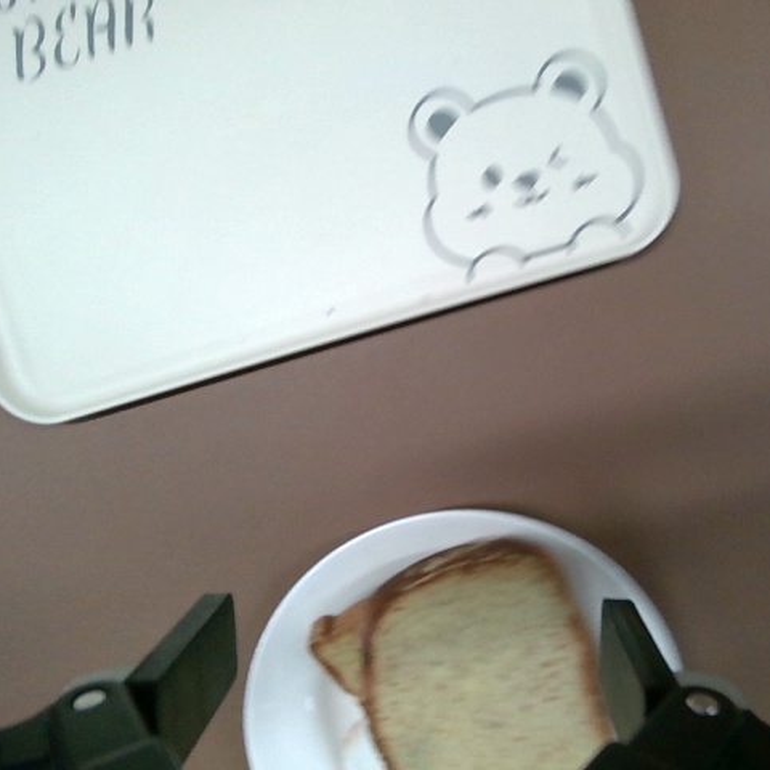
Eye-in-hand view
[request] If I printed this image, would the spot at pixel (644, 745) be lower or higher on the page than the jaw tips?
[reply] The spot at pixel (644, 745) is lower in the image.
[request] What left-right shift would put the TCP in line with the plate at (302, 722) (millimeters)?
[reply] It comes to 72 mm left.
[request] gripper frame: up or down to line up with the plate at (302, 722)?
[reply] Move the gripper down.
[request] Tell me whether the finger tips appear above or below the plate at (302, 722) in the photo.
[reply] The finger tips appear above the plate at (302, 722) in the photo.
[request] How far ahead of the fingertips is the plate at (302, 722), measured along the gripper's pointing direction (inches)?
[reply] 5.7 in along the approach axis.
